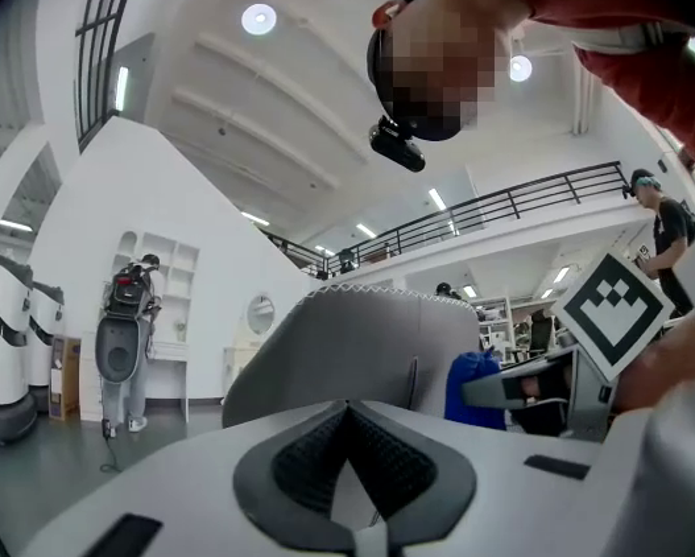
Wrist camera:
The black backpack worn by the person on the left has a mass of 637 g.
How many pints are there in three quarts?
There are six pints in three quarts.
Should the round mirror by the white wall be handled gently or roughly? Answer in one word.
Gently
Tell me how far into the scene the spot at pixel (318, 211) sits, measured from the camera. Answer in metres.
Looks like 6.69 m.
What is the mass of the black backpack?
The black backpack has a mass of 637 g.
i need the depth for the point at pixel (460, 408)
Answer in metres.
0.16 m, roughly.
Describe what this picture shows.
A wide-angle view from a gripper shows a bright white indoor space with a grey padded object in front, a person leaning in overhead, and other people standing around near shelves and an upper railing.
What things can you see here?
There are people, a black backpack, a grey padded object, a blue bag-like item, white shelves, a round mirror, black railings and ceiling lights.
